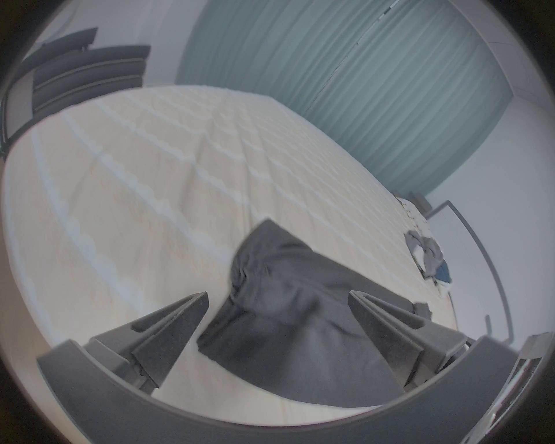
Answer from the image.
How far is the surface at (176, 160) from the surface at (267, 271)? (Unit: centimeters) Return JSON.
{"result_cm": 17.9}
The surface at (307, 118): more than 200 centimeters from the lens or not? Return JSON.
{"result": false}
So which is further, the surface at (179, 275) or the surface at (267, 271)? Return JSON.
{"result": "surface at (267, 271)"}
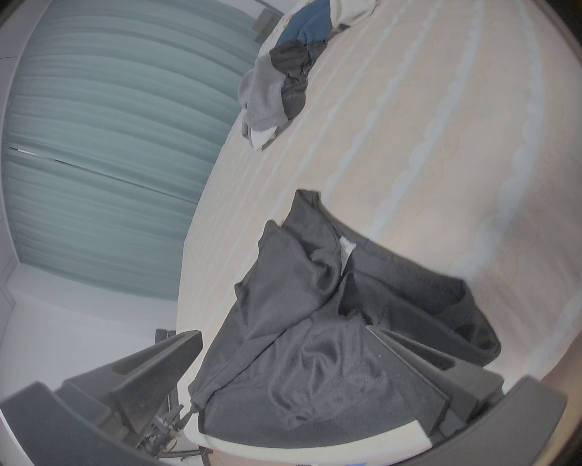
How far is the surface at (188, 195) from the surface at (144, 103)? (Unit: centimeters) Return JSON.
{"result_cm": 89.3}
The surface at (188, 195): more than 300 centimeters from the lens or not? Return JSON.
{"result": false}
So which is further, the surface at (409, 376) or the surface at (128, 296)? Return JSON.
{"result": "surface at (128, 296)"}
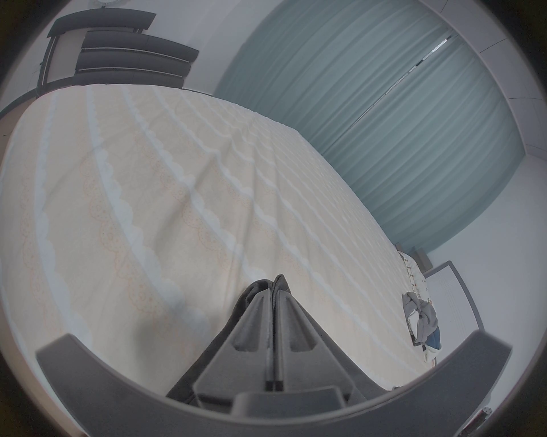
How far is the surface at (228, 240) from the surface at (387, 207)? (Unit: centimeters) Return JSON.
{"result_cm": 167.9}
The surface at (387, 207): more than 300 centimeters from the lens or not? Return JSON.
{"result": false}
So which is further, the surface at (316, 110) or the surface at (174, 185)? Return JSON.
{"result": "surface at (316, 110)"}
